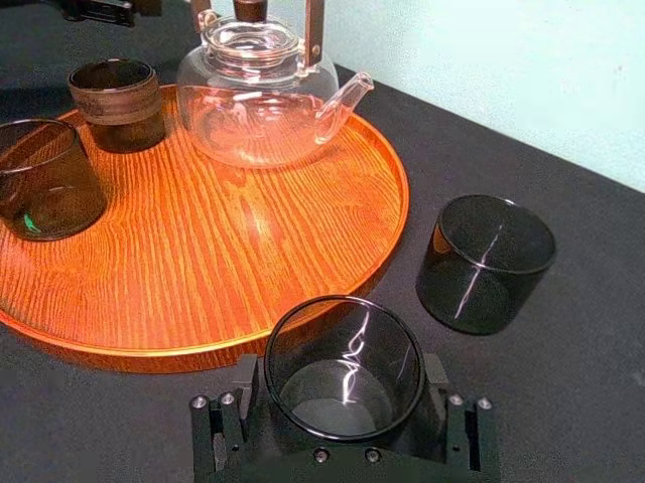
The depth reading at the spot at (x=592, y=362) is 23.2cm.
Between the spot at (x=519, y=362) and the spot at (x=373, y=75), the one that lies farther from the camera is the spot at (x=373, y=75).
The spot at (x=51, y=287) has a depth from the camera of 24.7cm.
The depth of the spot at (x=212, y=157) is 34.0cm.
